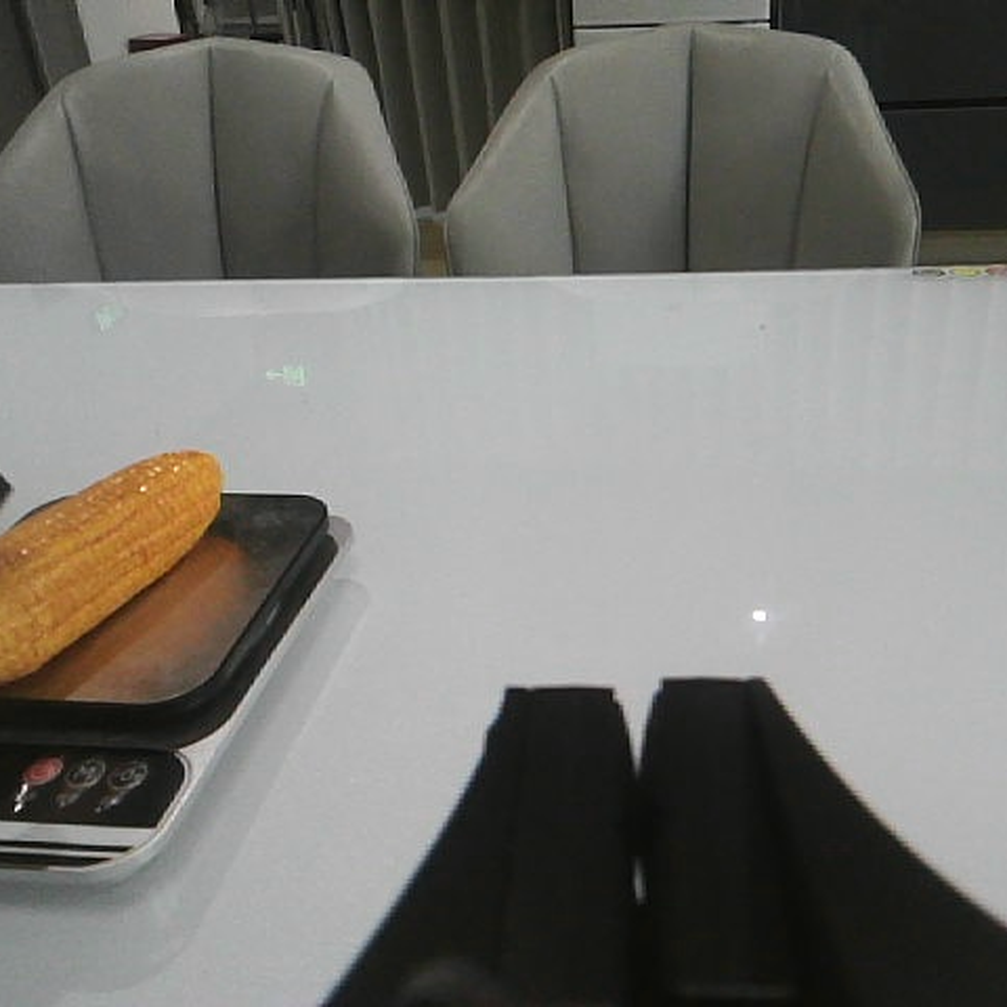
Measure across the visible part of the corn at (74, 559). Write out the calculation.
Physical size ≈ 4.5 cm
Opposite edges: (45, 509), (108, 616)
Apparent size = √((108 - 45)² + (616 - 509)²) = 124 px
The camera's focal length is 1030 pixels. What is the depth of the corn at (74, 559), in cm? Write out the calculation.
Distance from the camera = focal length × physical size / apparent size = 1030 × 4.5 / 124 = 37.4 cm
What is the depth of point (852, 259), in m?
1.02
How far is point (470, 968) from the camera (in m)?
0.07
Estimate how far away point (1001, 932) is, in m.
0.08
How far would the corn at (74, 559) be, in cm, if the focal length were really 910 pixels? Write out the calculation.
Distance from the camera = focal length × physical size / apparent size = 910 × 4.5 / 124 = 33.0 cm
